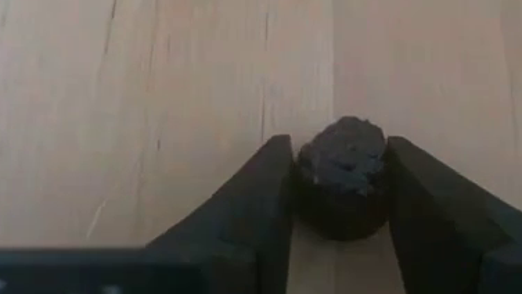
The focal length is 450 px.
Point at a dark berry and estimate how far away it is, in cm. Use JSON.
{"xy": [341, 174], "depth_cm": 9.5}
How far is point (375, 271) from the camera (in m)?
0.104
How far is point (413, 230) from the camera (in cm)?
8.8
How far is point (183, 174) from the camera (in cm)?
10.7
